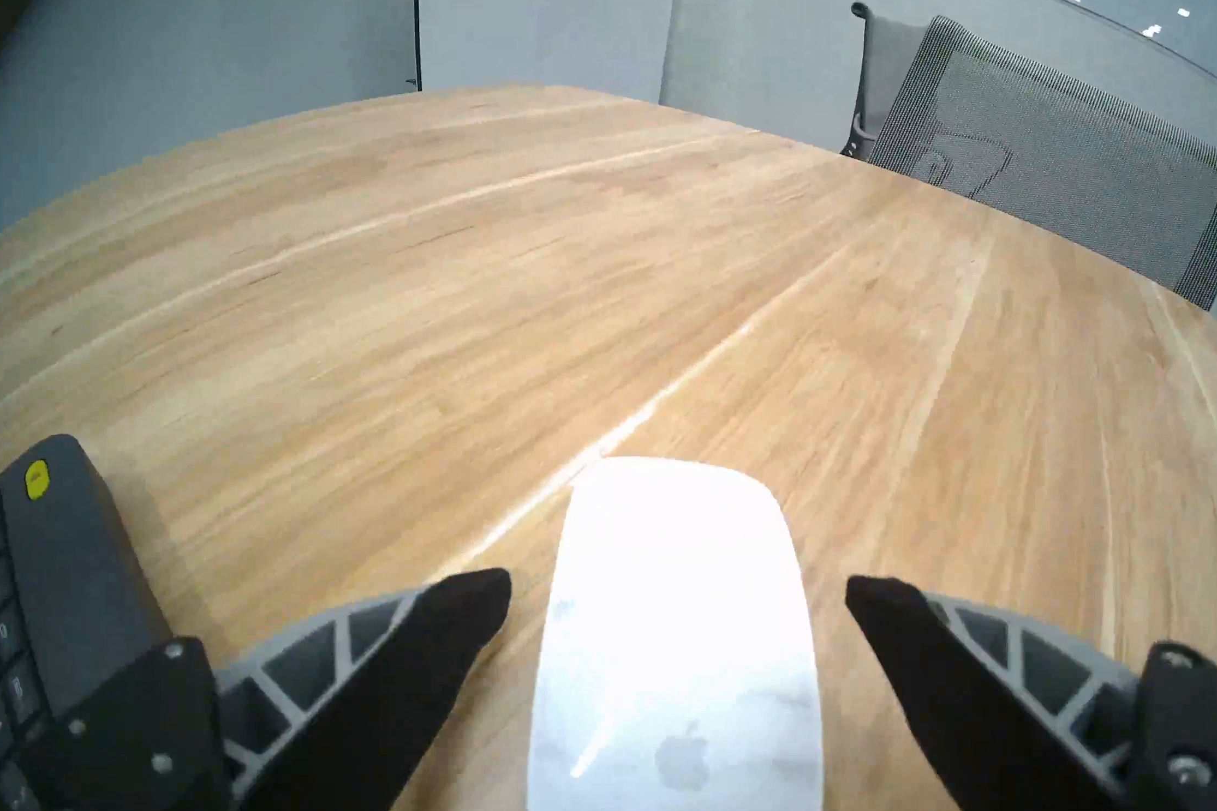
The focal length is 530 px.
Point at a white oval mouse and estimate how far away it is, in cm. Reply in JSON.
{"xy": [676, 753], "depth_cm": 9.7}
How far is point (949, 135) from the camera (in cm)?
61.2
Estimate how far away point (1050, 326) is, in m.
0.32
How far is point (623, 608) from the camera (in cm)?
11.8
